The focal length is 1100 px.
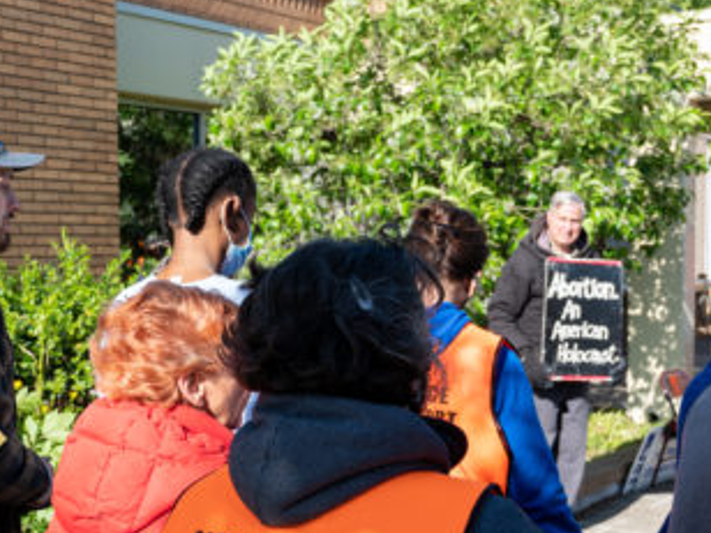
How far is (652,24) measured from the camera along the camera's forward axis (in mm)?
8485

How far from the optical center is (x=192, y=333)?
2383 millimetres

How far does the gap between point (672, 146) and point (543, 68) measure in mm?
1576

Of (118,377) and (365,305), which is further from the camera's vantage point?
(118,377)

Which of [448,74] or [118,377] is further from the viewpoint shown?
[448,74]

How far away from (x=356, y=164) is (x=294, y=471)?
611cm

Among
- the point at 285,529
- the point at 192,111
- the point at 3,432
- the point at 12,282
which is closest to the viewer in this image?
the point at 285,529

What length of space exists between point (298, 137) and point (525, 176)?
62.8 inches

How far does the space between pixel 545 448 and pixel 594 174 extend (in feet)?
17.0

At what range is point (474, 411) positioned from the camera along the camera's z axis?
113 inches

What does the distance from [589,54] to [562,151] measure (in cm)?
69

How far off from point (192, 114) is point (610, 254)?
19.3ft

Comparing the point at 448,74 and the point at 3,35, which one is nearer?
the point at 448,74

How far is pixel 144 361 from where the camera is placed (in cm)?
233

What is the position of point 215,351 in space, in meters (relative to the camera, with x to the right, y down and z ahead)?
(-0.30, 0.19, 2.38)

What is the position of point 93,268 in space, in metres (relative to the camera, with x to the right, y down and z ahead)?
(-2.36, 0.03, 9.89)

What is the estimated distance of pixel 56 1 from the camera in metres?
9.65

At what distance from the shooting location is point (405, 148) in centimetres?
742

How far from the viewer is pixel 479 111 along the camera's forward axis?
24.2 ft

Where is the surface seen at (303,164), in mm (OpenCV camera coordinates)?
(-379, -730, 8090)

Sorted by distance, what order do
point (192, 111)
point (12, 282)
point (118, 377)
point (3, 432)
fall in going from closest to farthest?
point (118, 377), point (3, 432), point (12, 282), point (192, 111)

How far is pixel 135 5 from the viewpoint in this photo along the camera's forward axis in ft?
39.2

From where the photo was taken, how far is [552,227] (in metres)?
6.54
